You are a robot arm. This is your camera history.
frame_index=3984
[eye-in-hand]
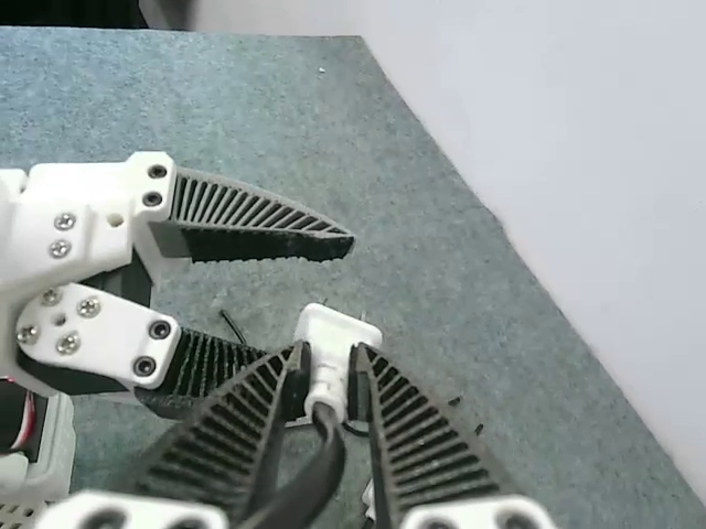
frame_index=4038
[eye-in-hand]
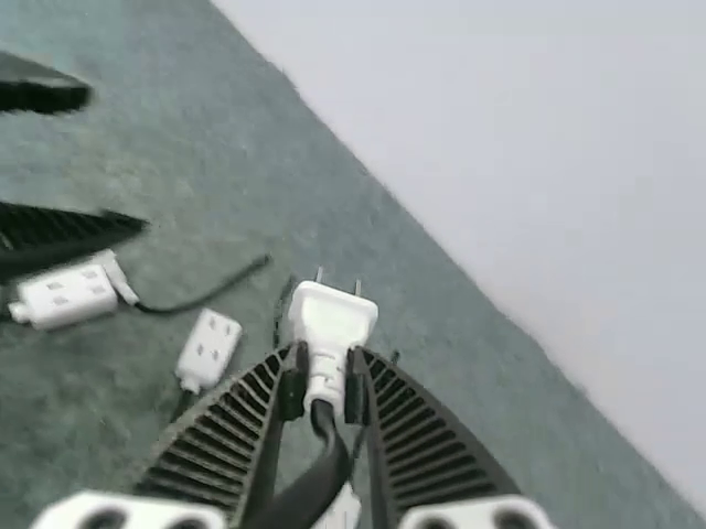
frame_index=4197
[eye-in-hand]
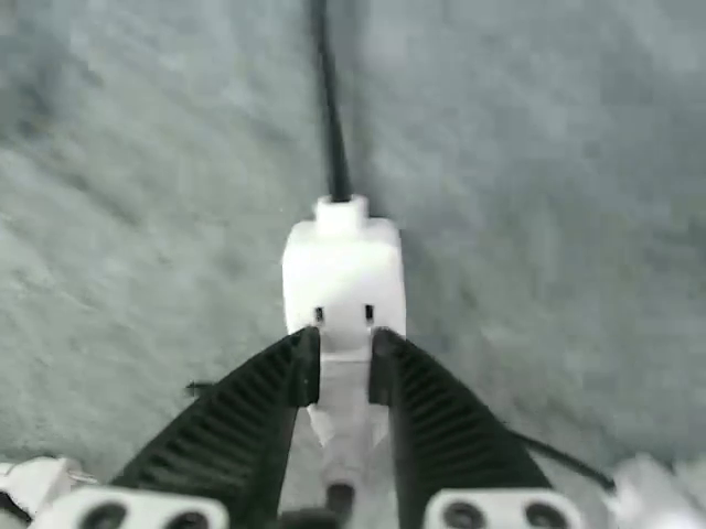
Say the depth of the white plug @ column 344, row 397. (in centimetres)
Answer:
about 13.6 cm
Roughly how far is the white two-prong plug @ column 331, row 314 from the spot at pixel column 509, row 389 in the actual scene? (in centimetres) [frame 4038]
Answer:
about 41.2 cm
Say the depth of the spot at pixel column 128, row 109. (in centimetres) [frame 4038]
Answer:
about 45.2 cm
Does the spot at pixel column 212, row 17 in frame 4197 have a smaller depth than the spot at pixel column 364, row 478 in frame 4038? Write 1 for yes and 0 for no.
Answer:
1
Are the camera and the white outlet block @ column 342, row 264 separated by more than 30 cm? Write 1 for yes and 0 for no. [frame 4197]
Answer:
0
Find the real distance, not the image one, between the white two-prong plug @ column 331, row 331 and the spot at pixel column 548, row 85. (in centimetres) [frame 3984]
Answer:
about 49.3 cm
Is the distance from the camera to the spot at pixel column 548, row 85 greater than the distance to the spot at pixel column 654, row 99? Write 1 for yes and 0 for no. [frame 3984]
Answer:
1
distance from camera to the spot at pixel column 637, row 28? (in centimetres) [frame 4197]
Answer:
about 10.3 cm
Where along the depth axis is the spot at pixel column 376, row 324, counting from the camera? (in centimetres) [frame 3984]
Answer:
about 47.2 cm
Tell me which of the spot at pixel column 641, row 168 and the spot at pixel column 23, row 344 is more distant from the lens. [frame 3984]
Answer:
the spot at pixel column 641, row 168
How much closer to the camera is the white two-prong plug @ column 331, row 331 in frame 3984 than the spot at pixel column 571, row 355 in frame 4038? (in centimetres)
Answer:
42.2 cm
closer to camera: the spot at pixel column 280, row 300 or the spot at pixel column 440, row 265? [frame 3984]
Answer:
the spot at pixel column 280, row 300
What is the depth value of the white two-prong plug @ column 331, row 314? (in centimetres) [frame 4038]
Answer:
about 14.0 cm
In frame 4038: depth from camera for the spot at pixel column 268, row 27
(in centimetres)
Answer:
about 56.6 cm
